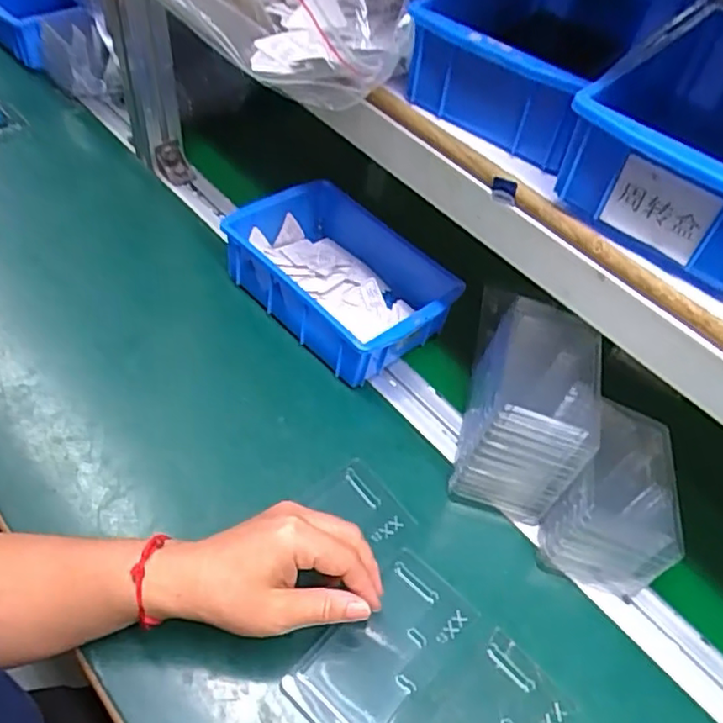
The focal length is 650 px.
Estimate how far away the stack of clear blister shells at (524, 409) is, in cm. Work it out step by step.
Edges: (569, 313), (502, 513)
Physical span ≈ 16.7 cm
Apparent span = √((569 - 502)² + (513 - 313)²) = 211 px
Depth = focal length × physical span / apparent span = 650 × 16.7 / 211 = 51.4 cm
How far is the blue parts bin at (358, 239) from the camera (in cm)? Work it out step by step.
Edges: (257, 201), (417, 347)
Physical span ≈ 20.8 cm
Apparent span = √((417 - 257)² + (347 - 201)²) = 217 px
Depth = focal length × physical span / apparent span = 650 × 20.8 / 217 = 62.3 cm
